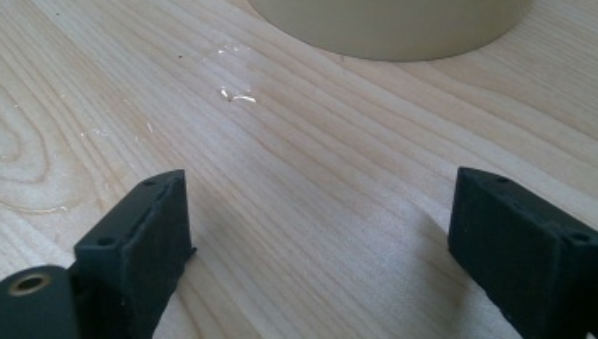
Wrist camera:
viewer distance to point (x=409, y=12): 120 mm.
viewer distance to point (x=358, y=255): 104 mm.
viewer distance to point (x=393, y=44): 132 mm.
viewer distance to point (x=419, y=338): 94 mm.
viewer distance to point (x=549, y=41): 146 mm.
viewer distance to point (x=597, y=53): 143 mm.
